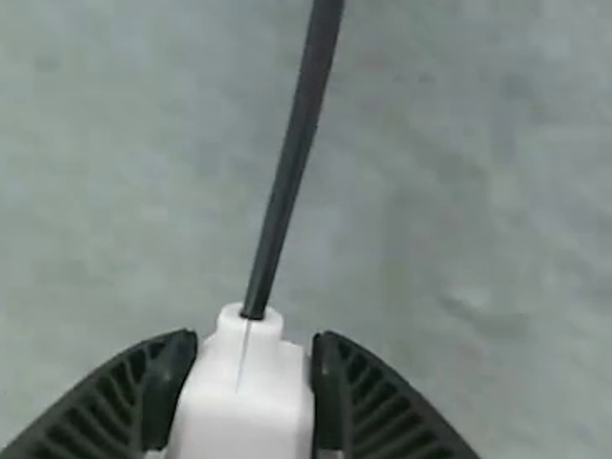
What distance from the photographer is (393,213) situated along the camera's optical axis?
0.238 metres

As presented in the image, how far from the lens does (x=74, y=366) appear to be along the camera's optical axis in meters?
0.244

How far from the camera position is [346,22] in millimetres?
237

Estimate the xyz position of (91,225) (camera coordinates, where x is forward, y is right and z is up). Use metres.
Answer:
(0.243, -0.069, 0.001)

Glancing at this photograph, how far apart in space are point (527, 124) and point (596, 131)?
2.1 cm

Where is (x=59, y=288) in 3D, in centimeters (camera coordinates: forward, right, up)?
(24.4, -8.0, -1.9)

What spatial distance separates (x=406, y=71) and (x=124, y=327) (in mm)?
121

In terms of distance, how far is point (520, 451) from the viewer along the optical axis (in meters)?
0.241

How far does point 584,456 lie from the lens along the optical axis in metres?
0.241

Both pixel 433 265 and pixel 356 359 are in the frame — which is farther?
pixel 433 265

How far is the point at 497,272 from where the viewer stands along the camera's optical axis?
23.9cm

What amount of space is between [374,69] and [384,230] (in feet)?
0.166

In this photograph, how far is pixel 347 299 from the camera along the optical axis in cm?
24.0

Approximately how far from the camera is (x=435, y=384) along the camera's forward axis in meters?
0.241

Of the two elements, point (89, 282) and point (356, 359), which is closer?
point (356, 359)

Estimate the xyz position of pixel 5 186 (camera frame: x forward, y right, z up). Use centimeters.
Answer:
(24.4, -9.7, 1.4)

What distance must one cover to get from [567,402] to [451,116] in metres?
0.097

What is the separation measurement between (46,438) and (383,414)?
46 mm

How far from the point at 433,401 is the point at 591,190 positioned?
0.271 feet

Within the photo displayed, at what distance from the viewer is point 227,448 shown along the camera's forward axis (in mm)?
115
